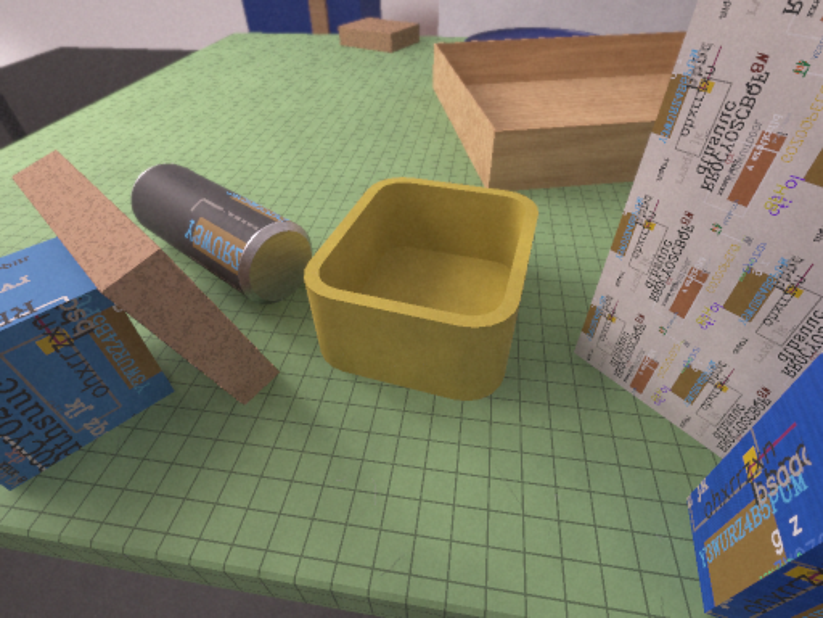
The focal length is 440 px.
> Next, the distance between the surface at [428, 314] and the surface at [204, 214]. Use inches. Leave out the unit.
6.3
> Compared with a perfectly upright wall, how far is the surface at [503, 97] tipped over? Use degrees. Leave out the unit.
90
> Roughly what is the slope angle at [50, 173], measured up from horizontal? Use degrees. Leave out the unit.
16
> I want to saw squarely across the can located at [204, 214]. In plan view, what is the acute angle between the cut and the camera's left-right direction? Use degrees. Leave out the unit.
50
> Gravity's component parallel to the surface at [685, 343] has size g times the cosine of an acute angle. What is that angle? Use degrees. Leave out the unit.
0
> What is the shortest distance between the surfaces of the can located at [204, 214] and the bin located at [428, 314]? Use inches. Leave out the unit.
1.0
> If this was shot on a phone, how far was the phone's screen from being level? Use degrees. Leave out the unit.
47
